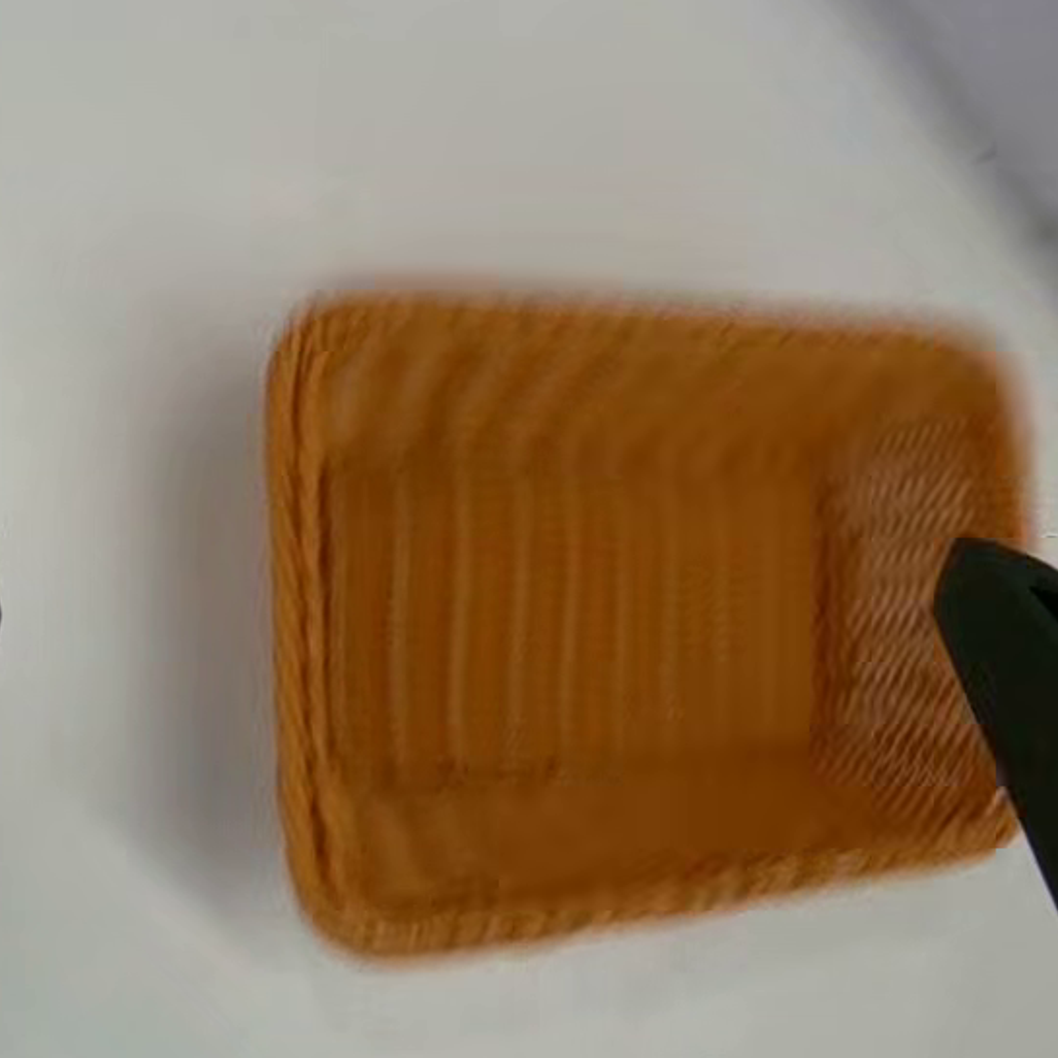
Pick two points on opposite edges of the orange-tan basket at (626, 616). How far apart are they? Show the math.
Physical span ≈ 20.1 cm
Edges: (639, 303), (661, 918)
Apparent span = √((661 − 639)² + (918 − 303)²) = 615 px
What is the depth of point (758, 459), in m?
0.53
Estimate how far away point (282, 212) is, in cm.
45.1
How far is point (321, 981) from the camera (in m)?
0.45
